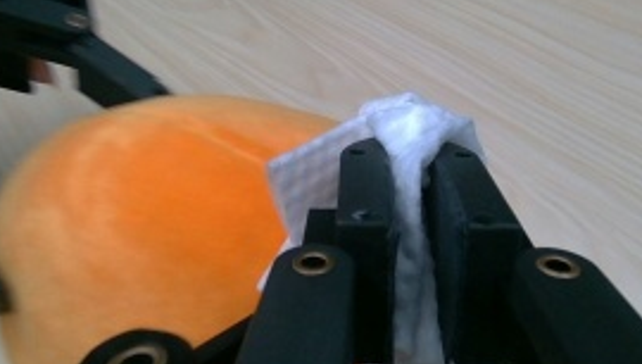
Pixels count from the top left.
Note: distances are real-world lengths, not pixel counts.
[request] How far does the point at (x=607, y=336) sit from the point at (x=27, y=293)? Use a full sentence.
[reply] A straight line from the point at (x=27, y=293) to the point at (x=607, y=336) would be 5.0 inches long.
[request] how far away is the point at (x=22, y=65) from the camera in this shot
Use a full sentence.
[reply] Looking through the camera, the point at (x=22, y=65) is about 7.1 inches away.
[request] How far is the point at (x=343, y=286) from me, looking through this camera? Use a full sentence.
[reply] The range from the camera to the point at (x=343, y=286) is 2.5 inches.
